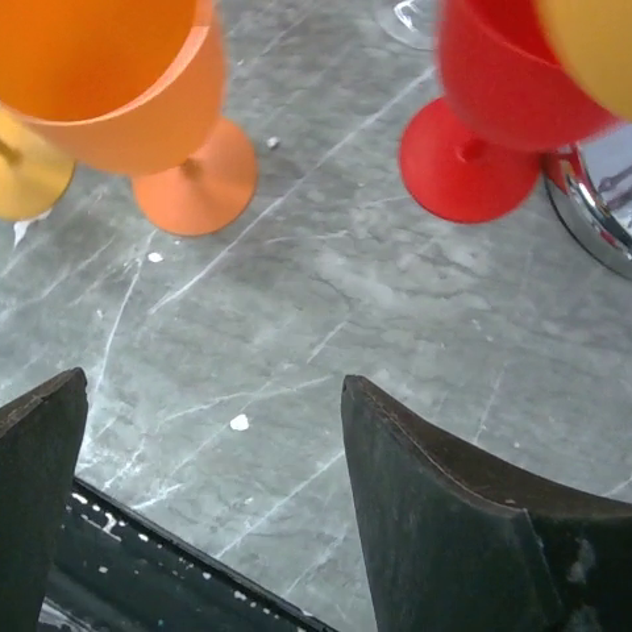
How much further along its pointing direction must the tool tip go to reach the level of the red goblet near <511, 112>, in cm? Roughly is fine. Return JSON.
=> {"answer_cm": 9}
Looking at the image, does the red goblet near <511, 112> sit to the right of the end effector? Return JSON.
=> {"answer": true}
